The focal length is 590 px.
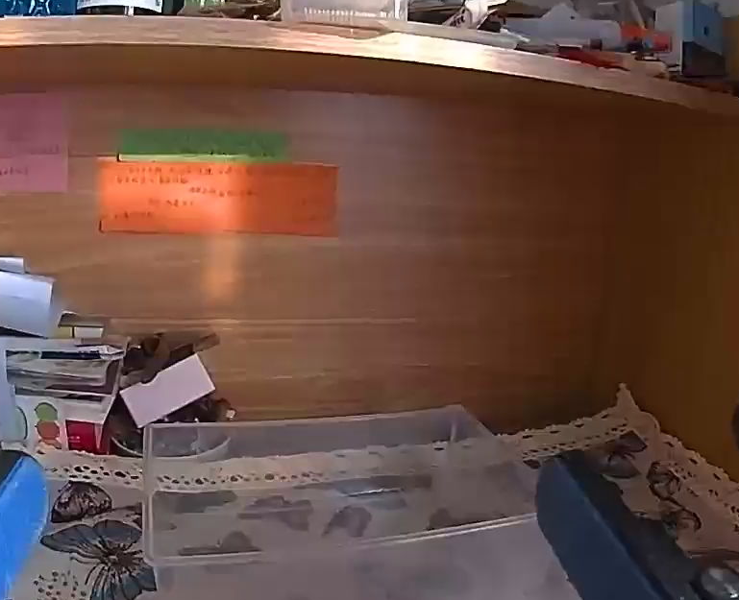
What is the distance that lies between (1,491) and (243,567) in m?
0.23

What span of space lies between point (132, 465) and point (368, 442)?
0.19m

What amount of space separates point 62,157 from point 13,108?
63 millimetres

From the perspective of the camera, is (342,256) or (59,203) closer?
(59,203)

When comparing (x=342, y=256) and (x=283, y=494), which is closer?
(x=283, y=494)

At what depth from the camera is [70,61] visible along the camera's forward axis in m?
0.30

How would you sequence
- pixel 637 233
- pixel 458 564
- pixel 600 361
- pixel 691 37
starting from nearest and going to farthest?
pixel 458 564 → pixel 691 37 → pixel 637 233 → pixel 600 361

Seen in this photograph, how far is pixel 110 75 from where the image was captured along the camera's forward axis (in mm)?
379

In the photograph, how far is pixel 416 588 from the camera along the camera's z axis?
0.33 metres

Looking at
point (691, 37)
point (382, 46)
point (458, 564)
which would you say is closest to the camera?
point (382, 46)

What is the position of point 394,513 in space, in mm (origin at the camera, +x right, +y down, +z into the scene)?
(23, 169, 448)

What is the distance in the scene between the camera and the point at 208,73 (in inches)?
14.76

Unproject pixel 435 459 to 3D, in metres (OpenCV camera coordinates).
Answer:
(0.060, 0.140, 0.506)

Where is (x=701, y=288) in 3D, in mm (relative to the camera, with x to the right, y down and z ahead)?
(307, -9, 484)

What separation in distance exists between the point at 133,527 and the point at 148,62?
0.32m

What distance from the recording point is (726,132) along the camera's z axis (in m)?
0.44

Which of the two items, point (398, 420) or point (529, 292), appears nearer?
point (398, 420)

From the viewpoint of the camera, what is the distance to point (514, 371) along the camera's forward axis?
62.7 cm

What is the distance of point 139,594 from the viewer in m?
0.32

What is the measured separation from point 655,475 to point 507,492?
0.20 metres

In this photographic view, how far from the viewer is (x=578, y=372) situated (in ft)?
2.15

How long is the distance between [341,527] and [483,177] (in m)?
0.34

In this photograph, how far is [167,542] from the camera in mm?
375
